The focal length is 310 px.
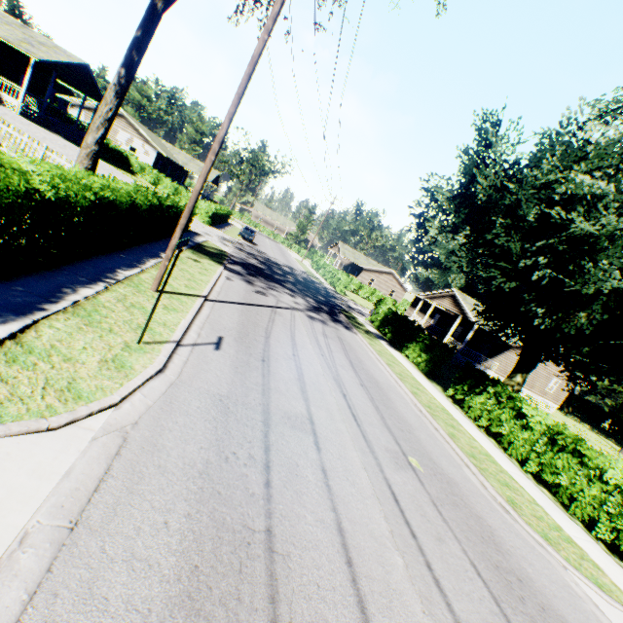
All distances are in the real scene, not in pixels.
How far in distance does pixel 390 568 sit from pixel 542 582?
3.81 metres

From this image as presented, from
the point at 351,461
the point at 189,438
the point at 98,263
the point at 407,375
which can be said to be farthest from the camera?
the point at 407,375

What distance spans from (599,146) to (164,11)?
52.2ft

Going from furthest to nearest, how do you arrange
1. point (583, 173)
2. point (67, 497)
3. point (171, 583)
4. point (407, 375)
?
point (407, 375)
point (583, 173)
point (67, 497)
point (171, 583)

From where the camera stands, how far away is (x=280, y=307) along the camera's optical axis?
1568 cm

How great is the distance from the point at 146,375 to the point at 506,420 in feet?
44.0

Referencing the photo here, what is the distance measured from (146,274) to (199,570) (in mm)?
8783

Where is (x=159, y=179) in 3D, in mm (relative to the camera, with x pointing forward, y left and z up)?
(38281, 18722, 16210)

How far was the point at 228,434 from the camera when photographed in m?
5.22

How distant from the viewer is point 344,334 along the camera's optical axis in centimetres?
1741

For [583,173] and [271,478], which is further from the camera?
[583,173]

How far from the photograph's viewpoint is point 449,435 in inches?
412

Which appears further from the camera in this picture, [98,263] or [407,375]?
[407,375]

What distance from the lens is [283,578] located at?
3523 mm

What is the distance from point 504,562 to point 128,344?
27.0ft

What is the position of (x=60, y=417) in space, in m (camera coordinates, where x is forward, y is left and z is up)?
(3.86, 3.11, -1.31)

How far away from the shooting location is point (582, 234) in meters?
9.60

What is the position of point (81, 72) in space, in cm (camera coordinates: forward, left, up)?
(2806, 2074, 2153)

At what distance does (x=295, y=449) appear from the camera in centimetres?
579

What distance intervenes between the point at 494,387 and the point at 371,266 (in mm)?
48107

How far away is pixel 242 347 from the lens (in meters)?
8.87

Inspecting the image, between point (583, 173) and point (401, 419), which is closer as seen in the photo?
point (401, 419)

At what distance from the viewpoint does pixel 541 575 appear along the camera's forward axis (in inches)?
237
